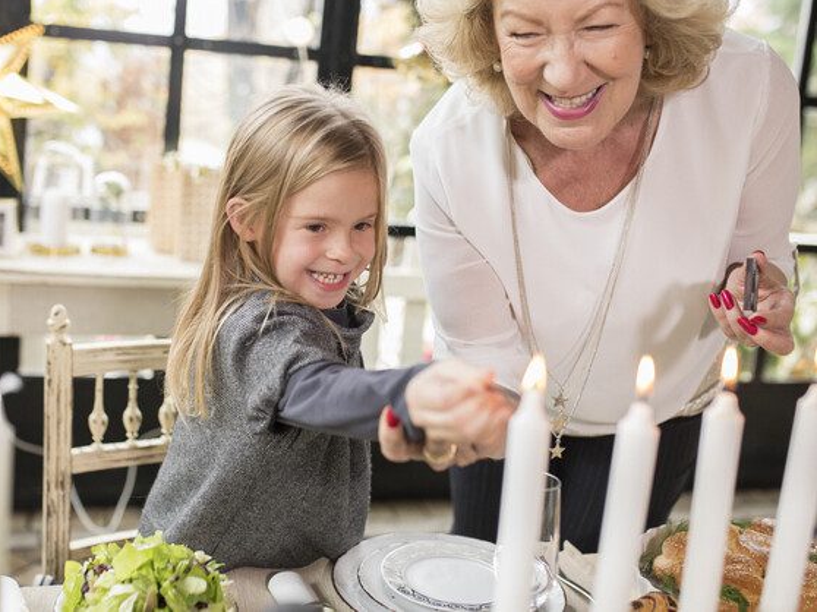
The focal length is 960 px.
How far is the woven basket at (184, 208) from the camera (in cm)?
258.6
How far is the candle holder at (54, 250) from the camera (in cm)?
251.8
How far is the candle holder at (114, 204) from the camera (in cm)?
266.6
